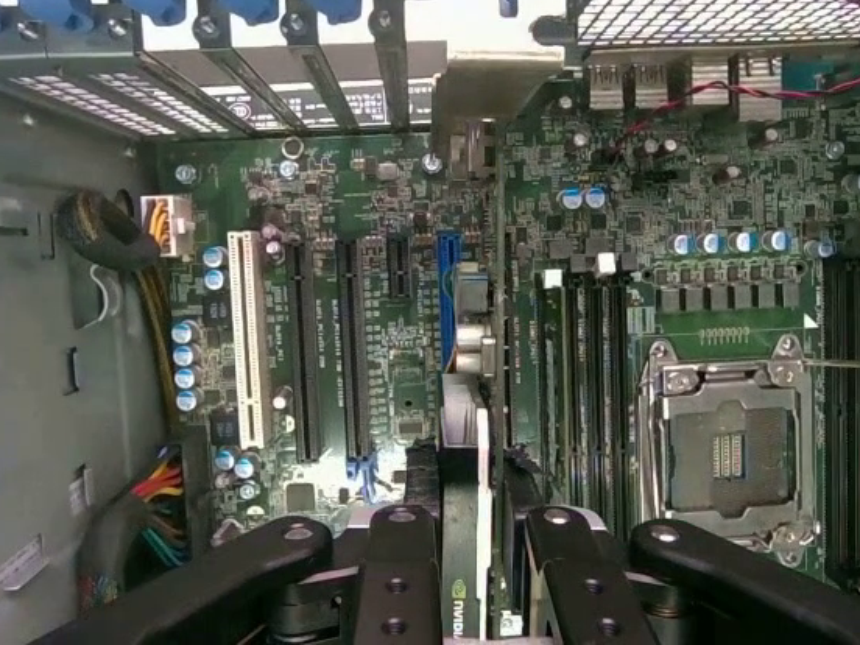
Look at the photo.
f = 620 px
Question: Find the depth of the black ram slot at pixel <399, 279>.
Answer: ~24.4 cm.

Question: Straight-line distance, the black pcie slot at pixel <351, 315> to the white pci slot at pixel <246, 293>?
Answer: ~4.2 cm.

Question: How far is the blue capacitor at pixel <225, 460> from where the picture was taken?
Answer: ~24.6 cm.

